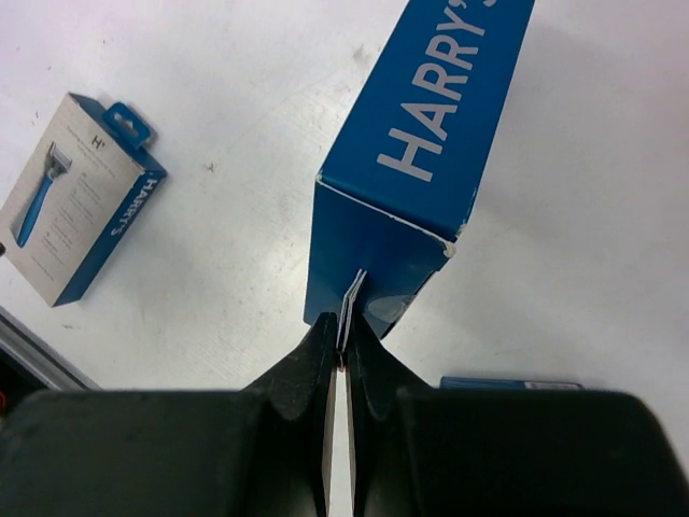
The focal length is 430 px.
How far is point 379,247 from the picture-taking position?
11.4cm

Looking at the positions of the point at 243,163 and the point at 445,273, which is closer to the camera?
the point at 445,273

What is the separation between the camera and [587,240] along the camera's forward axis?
1.065 feet

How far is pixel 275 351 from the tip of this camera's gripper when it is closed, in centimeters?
27.9

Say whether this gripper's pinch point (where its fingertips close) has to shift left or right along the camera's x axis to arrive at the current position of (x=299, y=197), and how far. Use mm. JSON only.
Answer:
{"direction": "left", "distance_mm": 35}

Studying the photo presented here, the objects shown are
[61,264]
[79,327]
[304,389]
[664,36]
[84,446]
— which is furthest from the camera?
[79,327]

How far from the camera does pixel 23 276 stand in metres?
0.489

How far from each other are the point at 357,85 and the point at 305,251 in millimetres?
151

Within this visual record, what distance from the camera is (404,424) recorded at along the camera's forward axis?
0.034 metres

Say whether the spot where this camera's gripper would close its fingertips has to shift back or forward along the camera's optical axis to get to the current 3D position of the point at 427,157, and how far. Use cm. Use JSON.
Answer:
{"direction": "back", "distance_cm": 4.3}

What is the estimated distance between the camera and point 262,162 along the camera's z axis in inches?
15.33

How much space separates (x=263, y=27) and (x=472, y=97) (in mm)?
320

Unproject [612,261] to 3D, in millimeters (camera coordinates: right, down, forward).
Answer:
(207, 3, 322)

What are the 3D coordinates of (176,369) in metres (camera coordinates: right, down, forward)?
(-0.176, 0.120, 0.447)

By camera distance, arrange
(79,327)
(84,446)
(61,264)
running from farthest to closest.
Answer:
(79,327) > (61,264) > (84,446)

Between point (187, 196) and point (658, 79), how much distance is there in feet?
1.312

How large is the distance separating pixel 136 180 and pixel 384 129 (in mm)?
347

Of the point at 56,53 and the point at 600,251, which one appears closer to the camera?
the point at 600,251

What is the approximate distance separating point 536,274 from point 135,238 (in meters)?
0.386

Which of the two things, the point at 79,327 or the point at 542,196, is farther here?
the point at 79,327

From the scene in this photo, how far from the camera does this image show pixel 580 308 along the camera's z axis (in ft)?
1.090

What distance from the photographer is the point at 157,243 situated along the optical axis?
432 millimetres

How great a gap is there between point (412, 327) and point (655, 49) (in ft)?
0.897

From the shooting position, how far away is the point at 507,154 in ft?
1.089

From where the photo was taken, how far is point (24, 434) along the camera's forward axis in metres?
0.031

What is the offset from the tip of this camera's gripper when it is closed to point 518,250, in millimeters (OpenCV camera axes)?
(144, -24, 190)

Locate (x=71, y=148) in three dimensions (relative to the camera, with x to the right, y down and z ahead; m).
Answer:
(-0.260, -0.105, 0.403)
